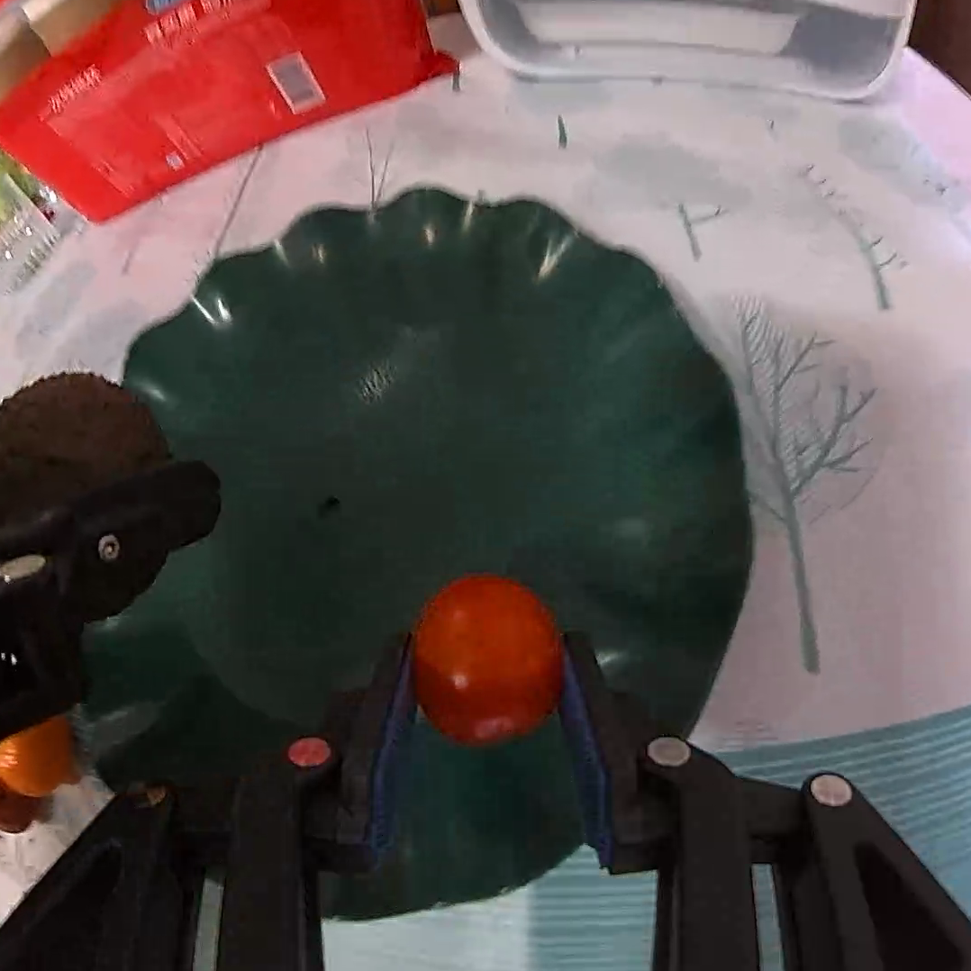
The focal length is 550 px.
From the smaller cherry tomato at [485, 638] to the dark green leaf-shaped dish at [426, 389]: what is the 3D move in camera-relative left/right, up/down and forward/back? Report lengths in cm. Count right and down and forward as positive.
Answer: -1.9, -6.4, 6.7
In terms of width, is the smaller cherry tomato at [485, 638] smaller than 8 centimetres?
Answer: Yes
